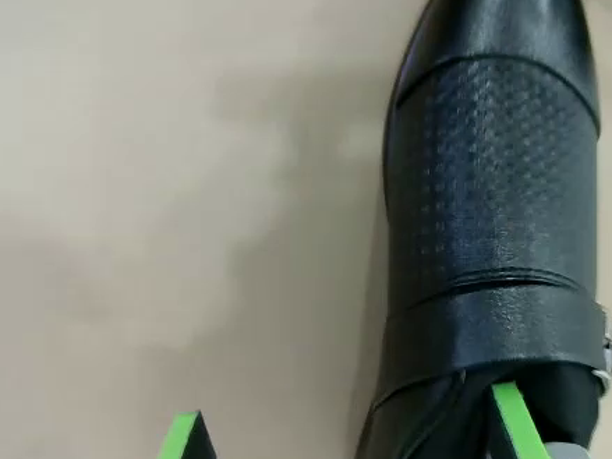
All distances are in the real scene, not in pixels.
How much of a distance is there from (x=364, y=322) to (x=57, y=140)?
0.15 m

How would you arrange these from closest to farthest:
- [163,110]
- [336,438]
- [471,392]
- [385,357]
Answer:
[471,392] → [385,357] → [163,110] → [336,438]

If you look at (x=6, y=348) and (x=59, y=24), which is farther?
(x=6, y=348)

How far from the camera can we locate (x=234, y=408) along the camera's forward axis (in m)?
0.21

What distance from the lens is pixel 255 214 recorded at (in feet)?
0.64

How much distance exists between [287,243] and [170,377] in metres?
0.08

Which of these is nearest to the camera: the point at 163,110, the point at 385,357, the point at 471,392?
the point at 471,392

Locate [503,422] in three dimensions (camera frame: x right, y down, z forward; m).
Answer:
(0.048, 0.046, 0.109)

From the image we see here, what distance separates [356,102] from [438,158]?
0.05m

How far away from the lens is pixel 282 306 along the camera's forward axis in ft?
0.67

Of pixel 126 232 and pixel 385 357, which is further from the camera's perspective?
pixel 126 232

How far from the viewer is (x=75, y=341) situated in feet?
0.65

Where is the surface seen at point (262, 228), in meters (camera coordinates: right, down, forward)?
(-0.017, -0.001, 0.197)

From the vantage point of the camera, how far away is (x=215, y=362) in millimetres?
206

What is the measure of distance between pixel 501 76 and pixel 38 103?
0.17m

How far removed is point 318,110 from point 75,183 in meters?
0.10

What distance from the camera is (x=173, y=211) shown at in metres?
0.19

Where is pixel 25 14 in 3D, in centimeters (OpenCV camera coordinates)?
(-11.4, -8.8, 17.1)

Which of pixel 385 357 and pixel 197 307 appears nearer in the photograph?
pixel 385 357

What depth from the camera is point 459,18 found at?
0.522 ft

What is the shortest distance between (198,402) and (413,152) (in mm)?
137

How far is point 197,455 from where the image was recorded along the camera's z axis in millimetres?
121

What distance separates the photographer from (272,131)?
19.0cm
